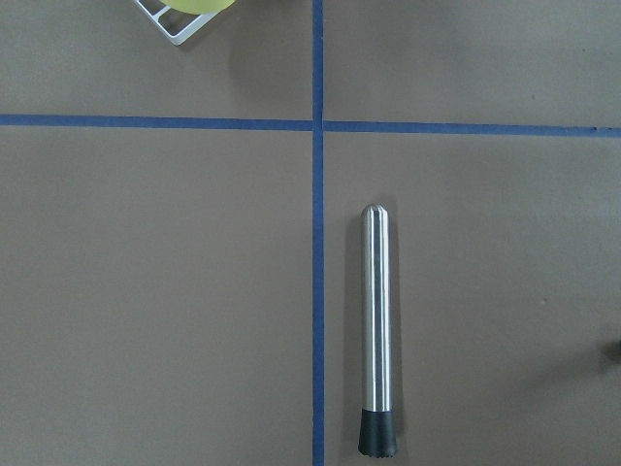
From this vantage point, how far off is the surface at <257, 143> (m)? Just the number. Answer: 0.407
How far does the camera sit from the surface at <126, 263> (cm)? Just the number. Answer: 39.0
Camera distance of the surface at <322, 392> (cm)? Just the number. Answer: 39.1
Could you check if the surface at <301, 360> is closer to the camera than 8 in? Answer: no
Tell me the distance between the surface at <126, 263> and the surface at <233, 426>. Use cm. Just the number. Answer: 16.7
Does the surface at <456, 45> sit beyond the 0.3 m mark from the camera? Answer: yes
